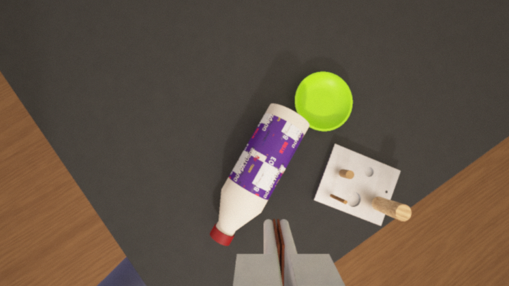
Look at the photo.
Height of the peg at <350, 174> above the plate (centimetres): 2.1
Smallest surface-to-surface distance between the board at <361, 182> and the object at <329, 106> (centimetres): 2.2
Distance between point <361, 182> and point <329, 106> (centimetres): 12.3
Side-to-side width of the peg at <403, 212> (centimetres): 2.2
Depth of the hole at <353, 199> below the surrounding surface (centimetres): 0.5
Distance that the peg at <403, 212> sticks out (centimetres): 5.1
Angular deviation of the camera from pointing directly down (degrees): 6
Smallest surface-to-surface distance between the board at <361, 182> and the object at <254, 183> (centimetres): 5.5
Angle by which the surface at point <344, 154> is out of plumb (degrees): 90
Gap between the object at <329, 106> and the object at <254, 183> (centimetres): 0.5
